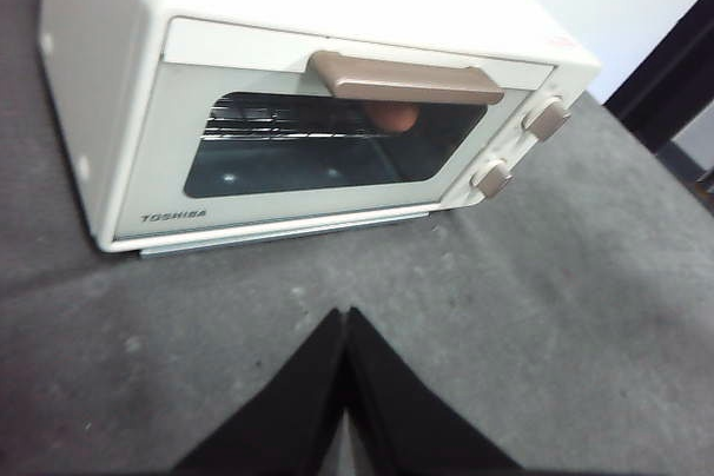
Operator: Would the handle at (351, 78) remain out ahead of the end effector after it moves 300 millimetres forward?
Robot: No
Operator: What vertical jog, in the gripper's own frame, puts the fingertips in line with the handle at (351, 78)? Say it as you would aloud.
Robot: Up: thirty-one millimetres
